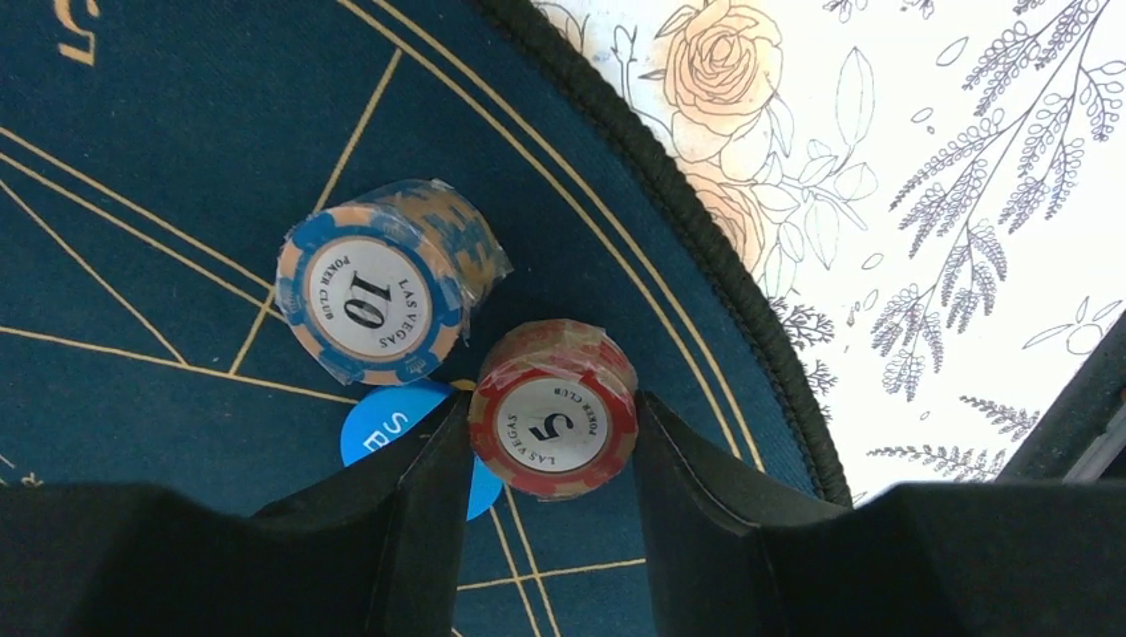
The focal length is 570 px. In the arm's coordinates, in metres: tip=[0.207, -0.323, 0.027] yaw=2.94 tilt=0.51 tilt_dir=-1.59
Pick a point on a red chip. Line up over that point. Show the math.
Red chip: pixel (553, 414)
Spot straight below the gripper: (557, 396)
Error right in the image ≈ 0.000 m
Error up in the image ≈ 0.004 m
Image right, in the arm's axes = (cos(yaw), sin(yaw)) = (cos(2.94), sin(2.94)) = (-0.980, 0.200)
Image up, in the arm's axes = (-sin(yaw), cos(yaw)) = (-0.200, -0.980)
Move = error right × image right + error up × image up = 0.000 × (-0.980, 0.200) + 0.004 × (-0.200, -0.980) = (-0.001, -0.004) m
Target = tip + move = (0.207, -0.323) + (-0.001, -0.004) = (0.206, -0.327) m
Distance to move = √((-0.001)² + (-0.004)²) = 0.004 m
Already lined up (within 0.02 m)? 0.004 < 0.02, so yes
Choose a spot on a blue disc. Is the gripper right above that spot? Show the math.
Blue disc: pixel (392, 408)
Spot straight below the gripper: (557, 396)
Error right in the image ≈ -0.048 m
Error up in the image ≈ -0.009 m
Image right, in the arm's axes = (cos(yaw), sin(yaw)) = (cos(2.94), sin(2.94)) = (-0.980, 0.200)
Image up, in the arm's axes = (-sin(yaw), cos(yaw)) = (-0.200, -0.980)
Move = error right × image right + error up × image up = -0.048 × (-0.980, 0.200) + (-0.009) × (-0.200, -0.980) = (0.049, -0.001) m
Target = tip + move = (0.207, -0.323) + (0.049, -0.001) = (0.256, -0.324) m
Distance to move = √(0.049² + (-0.001)²) = 0.049 m
Lined up (within 0.02 m)? 0.049 ≥ 0.02, so no
